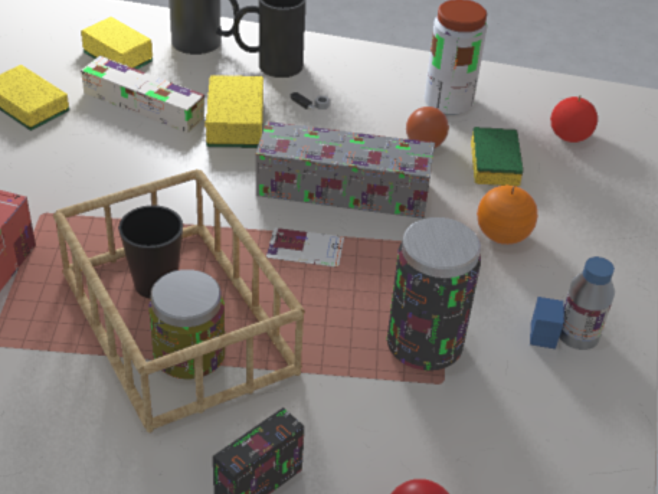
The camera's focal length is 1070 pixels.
> Could you estimate how far the box at (343, 169) is from the camera?
4 feet
> The spot at (419, 114) is how far from the camera?
5 feet
> I'm trying to figure out if the sponge at (235, 111) or the spot at (297, 427) is closer to the camera. Which?
the spot at (297, 427)
> Estimate how far the box at (343, 169) lies from the spot at (438, 288) in the physical scene.
1 foot
> Tell me: the spot at (5, 88) or the spot at (438, 288), which is nearer the camera?
the spot at (438, 288)
> the depth at the card at (305, 247)?
4 feet
